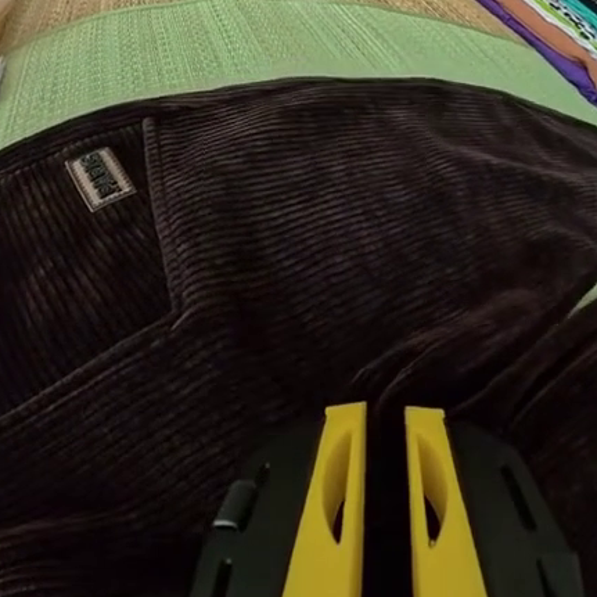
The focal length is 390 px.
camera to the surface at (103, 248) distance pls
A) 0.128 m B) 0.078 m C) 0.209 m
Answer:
C) 0.209 m
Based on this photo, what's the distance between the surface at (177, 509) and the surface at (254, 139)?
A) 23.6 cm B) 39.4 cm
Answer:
A) 23.6 cm
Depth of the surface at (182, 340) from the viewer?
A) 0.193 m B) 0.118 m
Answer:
A) 0.193 m
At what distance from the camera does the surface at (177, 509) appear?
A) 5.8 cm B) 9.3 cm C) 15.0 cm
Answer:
C) 15.0 cm
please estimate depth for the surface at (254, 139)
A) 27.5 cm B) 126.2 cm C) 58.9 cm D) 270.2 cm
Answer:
A) 27.5 cm
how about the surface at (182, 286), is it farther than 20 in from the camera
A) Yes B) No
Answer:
B) No
